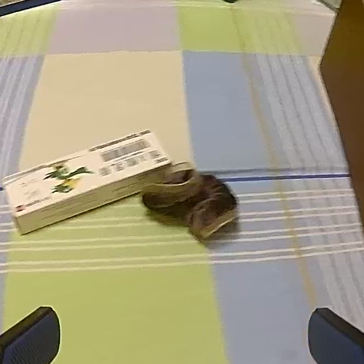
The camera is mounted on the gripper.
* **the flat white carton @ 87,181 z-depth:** 32.3 cm
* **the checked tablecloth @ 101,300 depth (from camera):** 29.5 cm
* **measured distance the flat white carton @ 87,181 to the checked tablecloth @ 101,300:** 8.7 cm
